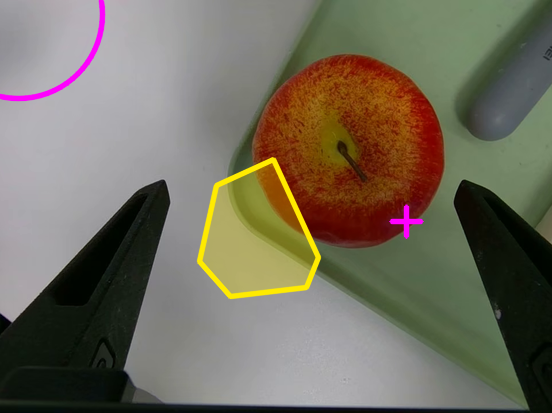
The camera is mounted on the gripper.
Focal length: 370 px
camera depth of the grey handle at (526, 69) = 15.9 centimeters
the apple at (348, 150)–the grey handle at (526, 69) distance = 9.0 centimeters
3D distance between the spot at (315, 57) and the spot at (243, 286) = 13.8 centimeters
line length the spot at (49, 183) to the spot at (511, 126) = 27.5 centimeters
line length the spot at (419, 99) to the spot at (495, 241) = 6.1 centimeters
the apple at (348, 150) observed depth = 14.3 centimeters
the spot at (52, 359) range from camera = 6.2 centimeters
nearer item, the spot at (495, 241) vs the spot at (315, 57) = The spot at (495, 241)
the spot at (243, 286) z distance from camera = 22.8 centimeters
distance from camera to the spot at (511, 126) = 16.5 centimeters
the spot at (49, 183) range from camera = 25.4 centimeters
